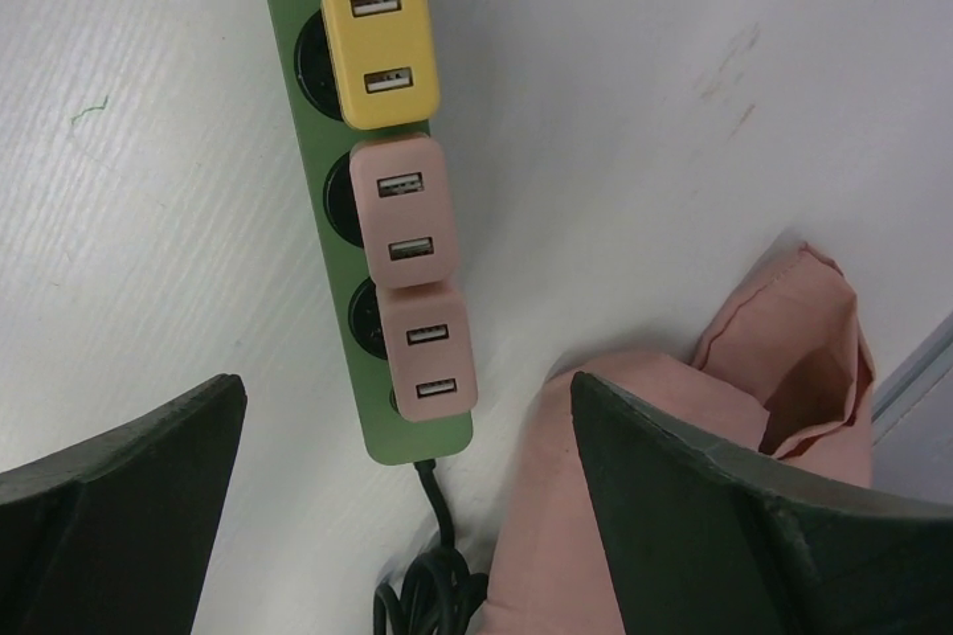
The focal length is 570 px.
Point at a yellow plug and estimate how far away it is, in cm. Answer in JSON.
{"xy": [379, 29], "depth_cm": 14.4}
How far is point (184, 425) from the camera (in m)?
0.11
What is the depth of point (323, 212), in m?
0.21
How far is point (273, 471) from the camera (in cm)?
27.2
